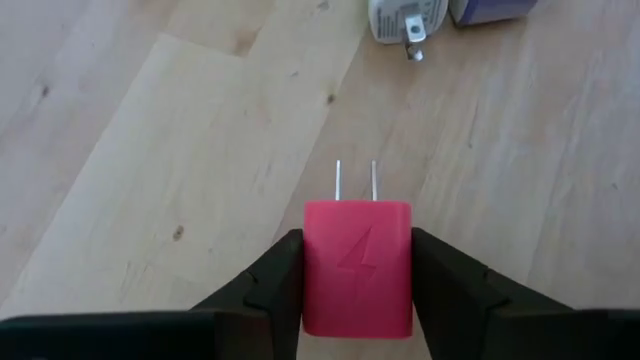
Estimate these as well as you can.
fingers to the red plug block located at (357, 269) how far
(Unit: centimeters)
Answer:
2.0
